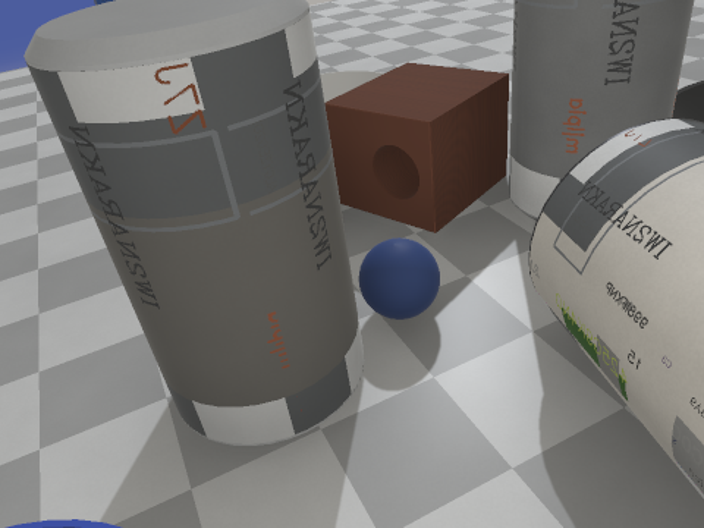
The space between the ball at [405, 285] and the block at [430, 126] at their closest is 1.6 inches.
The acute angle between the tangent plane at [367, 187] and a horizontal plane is 90°.
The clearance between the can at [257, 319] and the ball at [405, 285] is 0.3 inches.
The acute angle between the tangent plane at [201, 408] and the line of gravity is 0°.
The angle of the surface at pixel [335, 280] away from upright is 0°.
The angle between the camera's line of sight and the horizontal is 34°.
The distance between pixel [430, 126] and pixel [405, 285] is 3.0 inches.
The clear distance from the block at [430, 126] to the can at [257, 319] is 2.9 inches.
